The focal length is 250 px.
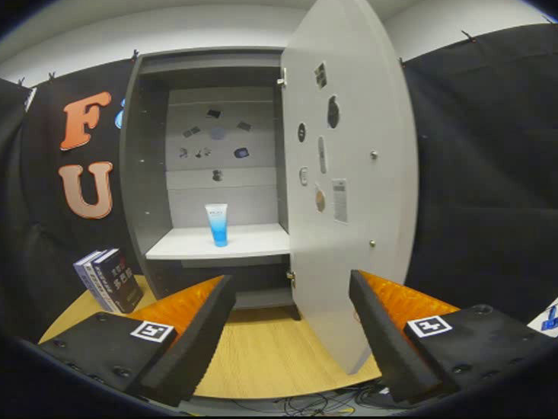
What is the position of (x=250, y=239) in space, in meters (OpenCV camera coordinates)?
(-0.084, 0.101, 0.719)

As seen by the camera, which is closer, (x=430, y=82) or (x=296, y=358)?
(x=296, y=358)

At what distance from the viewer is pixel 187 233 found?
773 mm

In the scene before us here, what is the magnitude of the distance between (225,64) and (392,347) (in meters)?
0.759

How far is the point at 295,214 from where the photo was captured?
0.573m

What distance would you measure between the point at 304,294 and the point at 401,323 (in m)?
0.520

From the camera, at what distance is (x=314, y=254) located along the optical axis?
0.481m

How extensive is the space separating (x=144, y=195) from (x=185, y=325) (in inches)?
23.90

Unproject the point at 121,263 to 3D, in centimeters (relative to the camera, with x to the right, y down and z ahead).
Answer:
(-53.0, 21.8, 70.1)

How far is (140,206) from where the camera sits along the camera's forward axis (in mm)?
574

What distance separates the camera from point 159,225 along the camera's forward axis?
0.702 meters

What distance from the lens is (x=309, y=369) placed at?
18.96 inches

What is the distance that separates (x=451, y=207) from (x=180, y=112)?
49.16 inches

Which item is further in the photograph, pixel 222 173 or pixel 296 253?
pixel 222 173

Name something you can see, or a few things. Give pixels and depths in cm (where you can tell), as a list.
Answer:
- tube (216,224): 64.5 cm
- shelf (247,242): 68.6 cm
- cabinet door (349,168)

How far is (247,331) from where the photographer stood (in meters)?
0.646

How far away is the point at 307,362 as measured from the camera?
20.04 inches

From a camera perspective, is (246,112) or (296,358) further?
(246,112)
